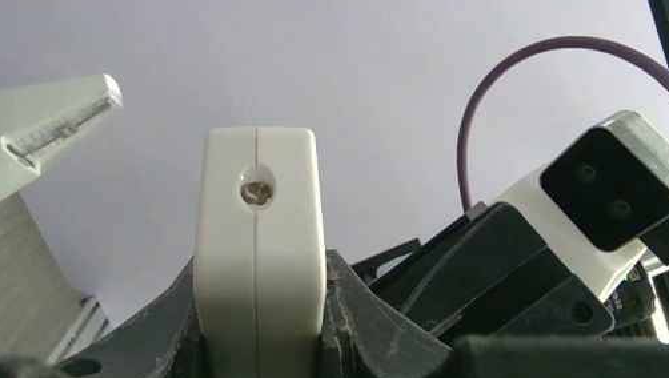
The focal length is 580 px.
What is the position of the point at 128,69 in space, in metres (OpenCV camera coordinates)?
(-0.286, -0.165, 0.774)

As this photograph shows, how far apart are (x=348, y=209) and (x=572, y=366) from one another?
2.697 ft

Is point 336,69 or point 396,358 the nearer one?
point 396,358

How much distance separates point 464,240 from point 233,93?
2.058 feet

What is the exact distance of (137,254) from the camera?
82.4cm

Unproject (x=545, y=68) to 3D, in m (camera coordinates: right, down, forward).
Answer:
(0.305, -0.176, 0.862)

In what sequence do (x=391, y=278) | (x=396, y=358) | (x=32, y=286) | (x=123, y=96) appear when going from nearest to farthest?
(x=396, y=358) < (x=391, y=278) < (x=32, y=286) < (x=123, y=96)

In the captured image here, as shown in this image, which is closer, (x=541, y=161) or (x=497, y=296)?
(x=497, y=296)

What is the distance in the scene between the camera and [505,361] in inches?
1.43

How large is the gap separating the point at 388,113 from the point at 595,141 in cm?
62.3

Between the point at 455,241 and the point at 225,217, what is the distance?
15.3 cm

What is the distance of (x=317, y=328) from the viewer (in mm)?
92

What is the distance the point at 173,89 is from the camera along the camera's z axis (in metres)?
0.788

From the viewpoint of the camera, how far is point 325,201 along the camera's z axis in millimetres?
850

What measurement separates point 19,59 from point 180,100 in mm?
226

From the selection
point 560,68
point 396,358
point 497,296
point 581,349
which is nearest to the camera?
point 581,349

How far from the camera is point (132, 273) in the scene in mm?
829

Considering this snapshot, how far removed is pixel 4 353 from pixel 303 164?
24.52 inches

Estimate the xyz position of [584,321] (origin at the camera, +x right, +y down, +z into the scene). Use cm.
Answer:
(8.9, 4.7, 21.4)

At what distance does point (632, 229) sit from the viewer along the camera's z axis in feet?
0.742

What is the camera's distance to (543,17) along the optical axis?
847 mm

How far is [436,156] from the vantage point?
2.830ft

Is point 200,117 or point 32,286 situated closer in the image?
point 32,286
